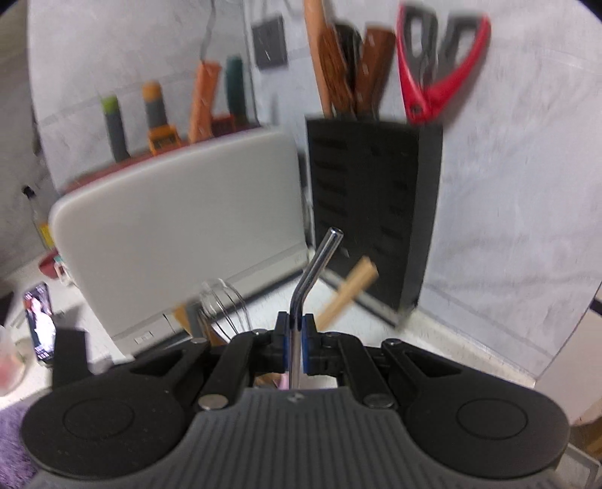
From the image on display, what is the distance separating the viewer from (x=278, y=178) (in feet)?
1.36

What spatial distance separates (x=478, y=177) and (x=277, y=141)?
27.4 centimetres

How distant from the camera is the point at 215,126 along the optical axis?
34.3 centimetres

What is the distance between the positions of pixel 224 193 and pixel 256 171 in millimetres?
57

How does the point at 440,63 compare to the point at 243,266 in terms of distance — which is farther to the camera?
the point at 243,266

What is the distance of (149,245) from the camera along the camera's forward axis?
1.073 feet

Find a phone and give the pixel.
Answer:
(38, 324)

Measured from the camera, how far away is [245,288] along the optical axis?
462 mm

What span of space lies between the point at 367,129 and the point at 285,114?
22.0cm

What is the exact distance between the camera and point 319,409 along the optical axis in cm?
5.5

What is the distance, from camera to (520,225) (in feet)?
0.69

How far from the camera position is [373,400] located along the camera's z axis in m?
0.06

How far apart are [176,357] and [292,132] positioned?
1.272 ft

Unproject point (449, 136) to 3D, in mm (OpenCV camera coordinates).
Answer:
(155, -118, 238)

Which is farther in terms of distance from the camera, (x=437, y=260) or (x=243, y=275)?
(x=243, y=275)

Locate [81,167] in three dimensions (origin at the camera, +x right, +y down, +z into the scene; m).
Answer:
(-0.343, -0.137, 0.337)

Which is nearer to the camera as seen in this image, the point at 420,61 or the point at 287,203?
the point at 420,61

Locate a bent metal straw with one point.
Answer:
[316,270]

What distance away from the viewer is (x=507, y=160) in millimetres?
198
